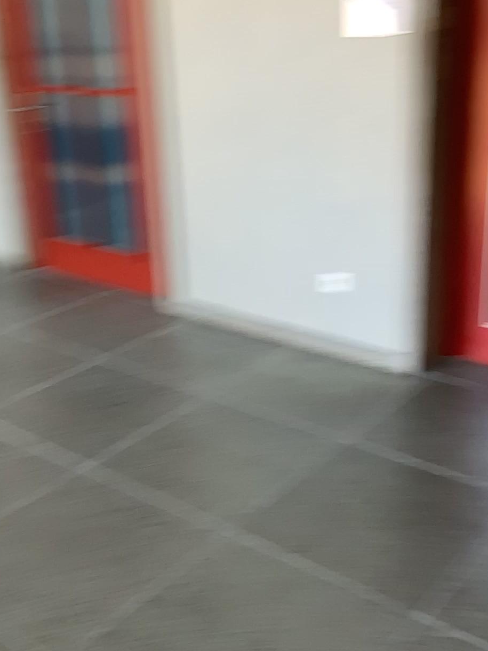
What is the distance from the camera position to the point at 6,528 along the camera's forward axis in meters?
2.76

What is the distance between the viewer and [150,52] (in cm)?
393

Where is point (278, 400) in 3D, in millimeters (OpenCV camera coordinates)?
(140, 307, 3514)

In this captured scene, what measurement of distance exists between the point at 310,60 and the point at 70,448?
1887mm

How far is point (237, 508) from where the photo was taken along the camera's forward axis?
2808 millimetres

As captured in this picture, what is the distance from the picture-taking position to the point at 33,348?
13.5ft

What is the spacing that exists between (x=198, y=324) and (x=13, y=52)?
1.77m

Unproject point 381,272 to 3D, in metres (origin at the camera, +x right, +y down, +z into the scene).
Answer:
(0.61, -0.24, 3.75)

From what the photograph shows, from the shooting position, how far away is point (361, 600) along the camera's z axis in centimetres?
236

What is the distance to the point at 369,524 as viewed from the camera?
2.68 metres

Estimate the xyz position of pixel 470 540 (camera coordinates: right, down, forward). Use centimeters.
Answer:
(68, 65, 258)

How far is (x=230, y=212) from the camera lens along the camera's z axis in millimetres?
4007

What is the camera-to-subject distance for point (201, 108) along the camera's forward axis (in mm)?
3845

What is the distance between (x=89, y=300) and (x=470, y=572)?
2802mm

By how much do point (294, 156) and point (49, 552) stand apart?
2.02 metres

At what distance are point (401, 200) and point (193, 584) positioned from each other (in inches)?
75.6

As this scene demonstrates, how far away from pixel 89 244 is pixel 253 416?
178 cm

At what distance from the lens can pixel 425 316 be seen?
3753 millimetres
